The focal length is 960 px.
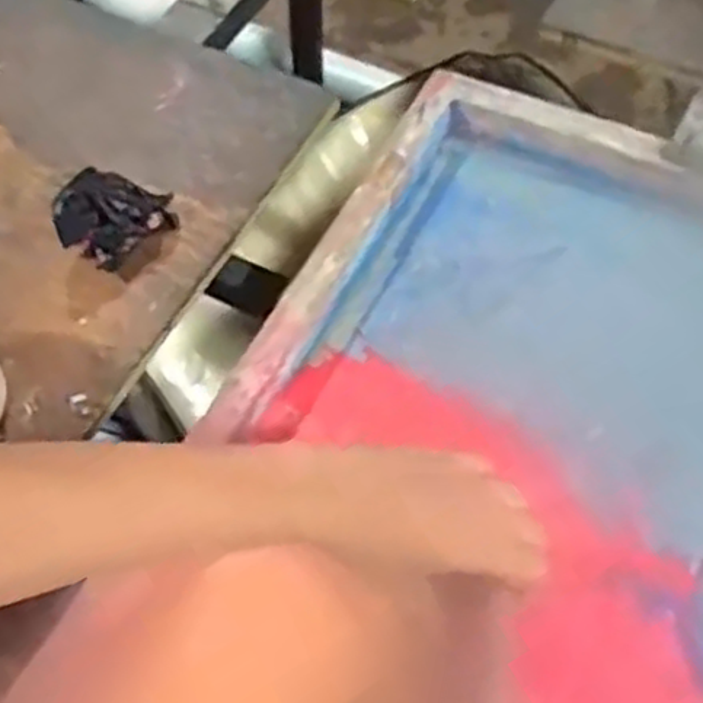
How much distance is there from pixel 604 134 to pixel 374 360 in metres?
0.292

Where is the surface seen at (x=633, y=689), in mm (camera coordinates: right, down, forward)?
(175, 210, 611)

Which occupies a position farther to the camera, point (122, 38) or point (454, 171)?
point (122, 38)

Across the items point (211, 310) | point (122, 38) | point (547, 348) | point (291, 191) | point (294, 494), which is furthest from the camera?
point (291, 191)

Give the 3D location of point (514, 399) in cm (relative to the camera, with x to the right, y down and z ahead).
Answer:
(12.1, 3.6, 72.5)

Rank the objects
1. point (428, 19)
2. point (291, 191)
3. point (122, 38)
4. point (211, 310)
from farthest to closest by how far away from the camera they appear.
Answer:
point (428, 19) → point (291, 191) → point (211, 310) → point (122, 38)

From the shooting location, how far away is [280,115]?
86.3cm

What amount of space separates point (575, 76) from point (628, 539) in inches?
66.14

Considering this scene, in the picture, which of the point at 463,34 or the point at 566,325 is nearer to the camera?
the point at 566,325

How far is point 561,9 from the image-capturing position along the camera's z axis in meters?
0.957

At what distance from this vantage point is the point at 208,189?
841 millimetres

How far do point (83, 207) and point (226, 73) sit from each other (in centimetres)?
21.8

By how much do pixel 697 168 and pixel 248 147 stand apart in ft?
1.255

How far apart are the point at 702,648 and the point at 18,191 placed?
0.656 m

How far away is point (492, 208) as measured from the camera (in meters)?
0.824

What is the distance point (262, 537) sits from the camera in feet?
1.525

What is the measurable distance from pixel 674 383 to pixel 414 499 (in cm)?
31.4

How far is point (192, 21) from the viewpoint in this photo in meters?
0.987

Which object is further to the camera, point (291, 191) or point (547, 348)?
point (291, 191)

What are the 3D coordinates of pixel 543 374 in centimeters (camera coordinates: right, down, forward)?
(14.6, 1.8, 74.2)

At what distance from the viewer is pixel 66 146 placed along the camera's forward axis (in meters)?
0.857

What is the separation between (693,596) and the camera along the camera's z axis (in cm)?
63.6

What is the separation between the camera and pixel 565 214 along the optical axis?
2.666 ft
